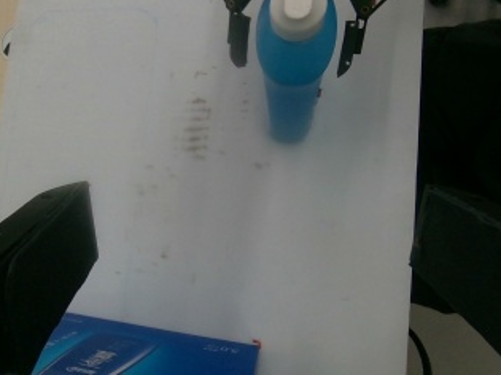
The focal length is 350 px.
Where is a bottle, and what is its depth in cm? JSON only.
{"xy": [296, 30], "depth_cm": 19.7}
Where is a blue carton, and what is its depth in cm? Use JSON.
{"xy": [94, 347], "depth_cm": 31.0}
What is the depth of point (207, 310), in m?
0.370
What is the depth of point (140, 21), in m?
0.427
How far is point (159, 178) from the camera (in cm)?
39.8
